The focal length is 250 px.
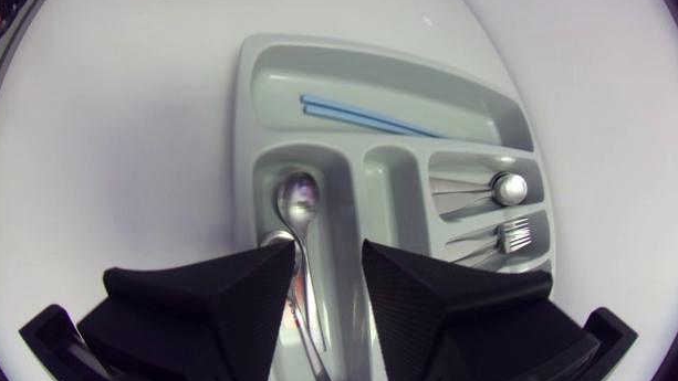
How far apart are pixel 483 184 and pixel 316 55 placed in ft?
0.763

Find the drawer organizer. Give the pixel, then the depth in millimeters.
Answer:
(353,71), 196 millimeters

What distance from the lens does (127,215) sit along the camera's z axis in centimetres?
12.0

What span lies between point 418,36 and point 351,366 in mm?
382

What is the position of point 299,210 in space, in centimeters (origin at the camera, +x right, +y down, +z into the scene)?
(-2.5, 1.3, 15.8)

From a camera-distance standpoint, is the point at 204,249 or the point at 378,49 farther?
the point at 378,49

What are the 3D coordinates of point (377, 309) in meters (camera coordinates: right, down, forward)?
(0.019, 0.059, 0.113)

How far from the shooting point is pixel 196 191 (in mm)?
144

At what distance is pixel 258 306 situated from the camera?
0.276 feet

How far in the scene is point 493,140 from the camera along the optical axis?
307 millimetres

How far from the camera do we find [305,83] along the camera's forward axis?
193mm

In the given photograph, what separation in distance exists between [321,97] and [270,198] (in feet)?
0.299

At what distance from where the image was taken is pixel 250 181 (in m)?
0.130

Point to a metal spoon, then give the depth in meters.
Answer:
[298, 199], 0.156 meters

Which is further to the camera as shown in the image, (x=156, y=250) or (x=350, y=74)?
(x=350, y=74)

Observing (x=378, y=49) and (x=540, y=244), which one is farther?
(x=540, y=244)

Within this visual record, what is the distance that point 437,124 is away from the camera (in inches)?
10.04

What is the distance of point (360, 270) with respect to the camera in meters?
0.143

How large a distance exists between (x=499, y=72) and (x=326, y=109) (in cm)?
44.2
